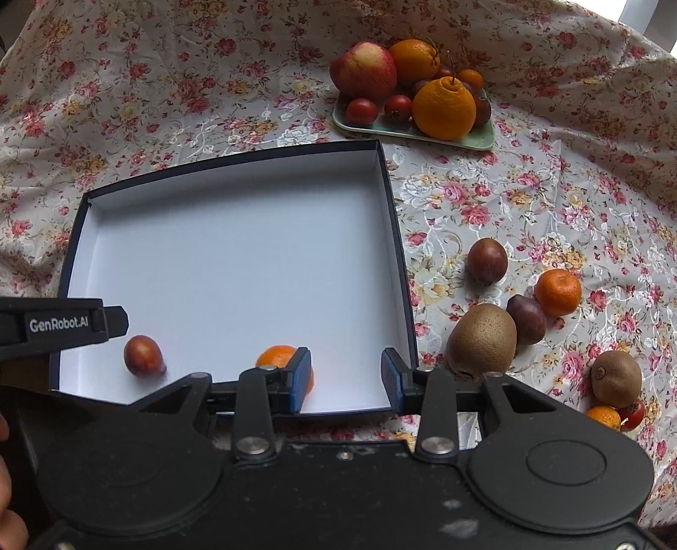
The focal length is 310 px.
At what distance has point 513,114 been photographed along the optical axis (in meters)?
0.335

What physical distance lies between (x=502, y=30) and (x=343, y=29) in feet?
0.690

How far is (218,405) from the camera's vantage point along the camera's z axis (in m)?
0.083

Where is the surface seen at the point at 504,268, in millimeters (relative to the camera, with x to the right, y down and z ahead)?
(126, -7, 232)

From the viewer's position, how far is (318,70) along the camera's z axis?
35.5 cm

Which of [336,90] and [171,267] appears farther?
[336,90]

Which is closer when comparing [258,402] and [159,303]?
[258,402]

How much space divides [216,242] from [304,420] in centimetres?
17.0

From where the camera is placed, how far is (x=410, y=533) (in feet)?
0.117

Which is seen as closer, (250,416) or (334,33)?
(250,416)

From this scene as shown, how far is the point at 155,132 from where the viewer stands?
13.03 inches

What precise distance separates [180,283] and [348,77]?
0.876 feet

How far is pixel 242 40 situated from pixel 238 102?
8.8cm

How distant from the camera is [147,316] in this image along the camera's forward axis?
241 mm

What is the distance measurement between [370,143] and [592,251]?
256mm

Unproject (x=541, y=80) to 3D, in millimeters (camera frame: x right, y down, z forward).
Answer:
(252, -256, 292)

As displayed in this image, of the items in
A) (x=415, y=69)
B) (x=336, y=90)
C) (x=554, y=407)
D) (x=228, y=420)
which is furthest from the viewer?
(x=336, y=90)

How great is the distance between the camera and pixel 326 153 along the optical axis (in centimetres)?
26.0

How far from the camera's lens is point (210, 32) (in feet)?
0.917

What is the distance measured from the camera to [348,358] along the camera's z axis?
0.227m

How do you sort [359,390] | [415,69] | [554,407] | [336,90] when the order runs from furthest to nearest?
[336,90], [415,69], [359,390], [554,407]

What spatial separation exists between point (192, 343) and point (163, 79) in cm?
33.7

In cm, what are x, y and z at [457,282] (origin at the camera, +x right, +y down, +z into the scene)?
(9.1, 0.4, 25.1)
